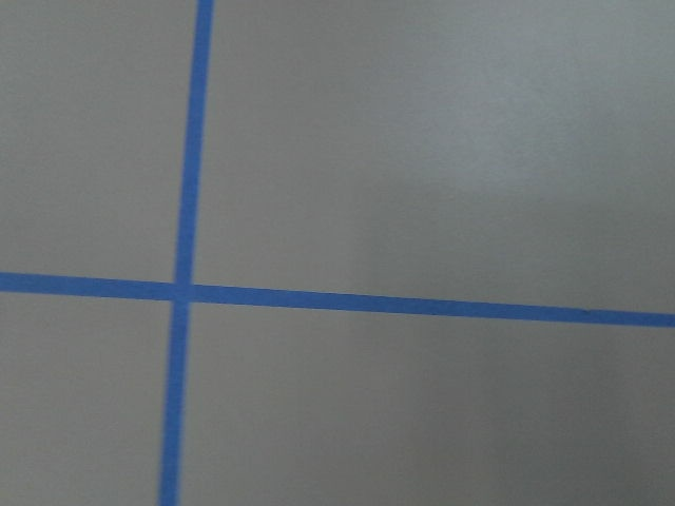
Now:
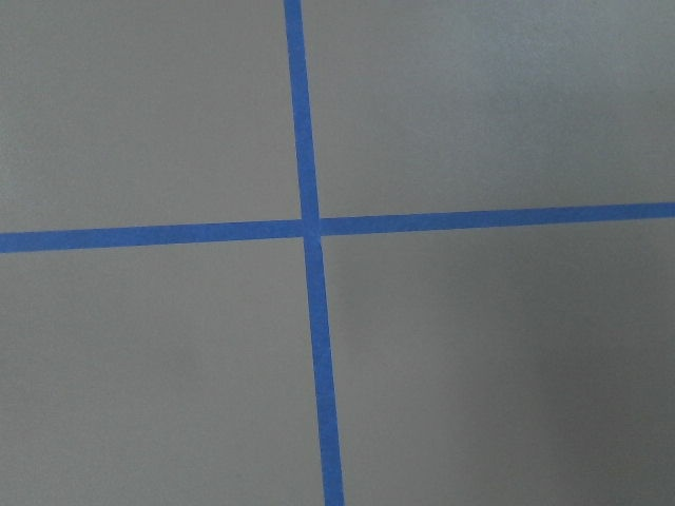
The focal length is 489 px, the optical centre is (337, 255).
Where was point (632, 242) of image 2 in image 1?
[498, 342]
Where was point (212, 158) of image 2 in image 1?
[92, 208]
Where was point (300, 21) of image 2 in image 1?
[207, 87]
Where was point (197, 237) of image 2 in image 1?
[61, 285]
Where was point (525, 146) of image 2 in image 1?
[409, 236]
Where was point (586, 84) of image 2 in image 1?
[479, 185]
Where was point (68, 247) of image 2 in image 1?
out of view
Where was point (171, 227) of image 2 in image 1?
[35, 271]
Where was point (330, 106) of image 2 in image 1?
[222, 173]
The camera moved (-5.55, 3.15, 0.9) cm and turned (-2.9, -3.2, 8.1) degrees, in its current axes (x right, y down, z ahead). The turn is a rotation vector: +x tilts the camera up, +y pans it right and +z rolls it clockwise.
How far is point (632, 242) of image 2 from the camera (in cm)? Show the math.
In image 1: (498, 342)
Lens distortion: small
Corrected for the turn = (498, 342) rotated by (2.9, 3.2, -8.1) degrees = (537, 293)
Disparity in x = 537 - 632 = -95 px
Pixels from centre = 537 - 337 = 200 px
Depth = (focal length · move right - pixels from centre · move ahead) / disparity = (489 · (-5.55) - 200 · 0.9) / (-95) = (-2713.95 - 180) / (-95) = -2893.95 / (-95) = 30.5 cm
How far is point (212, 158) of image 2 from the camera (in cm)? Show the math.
In image 1: (92, 208)
Lens distortion: small
Corrected for the turn = (92, 208) rotated by (2.9, 3.2, -8.1) degrees = (118, 217)
Disparity in x = 118 - 212 = -94 px
Pixels from centre = 118 - 337 = -219 px
Depth = (focal length · move right - pixels from centre · move ahead) / disparity = (489 · (-5.55) - (-219) · 0.9) / (-94) = (-2713.95 - (-197.1)) / (-94) = -2516.85 / (-94) = 26.8 cm
